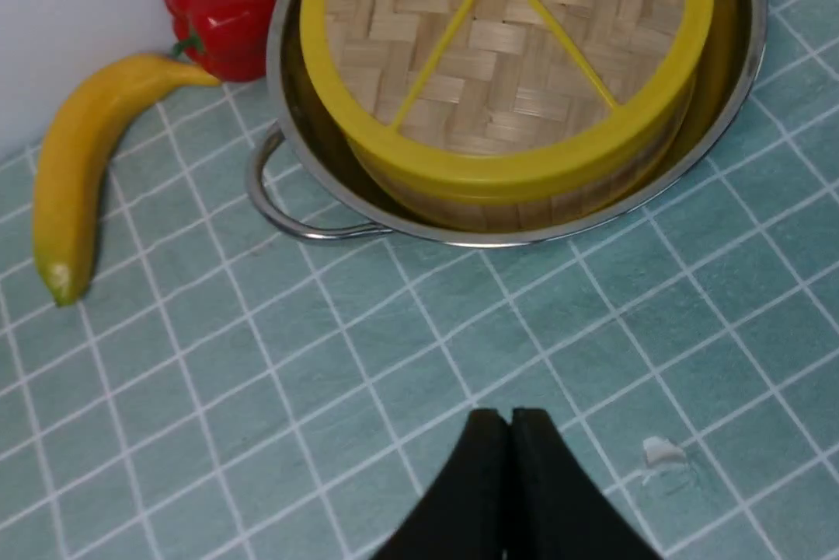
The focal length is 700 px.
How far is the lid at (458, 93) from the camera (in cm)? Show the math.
Actual span ≈ 18.0 cm
Edges: (318, 93), (677, 93)
Span in the image = 677 - 318 = 359 px
Depth = focal length * actual span / span in the image = 700 * 18.0 / 359 = 35.1 cm
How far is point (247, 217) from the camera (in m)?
0.449
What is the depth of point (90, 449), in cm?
40.8
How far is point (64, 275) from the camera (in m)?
0.430
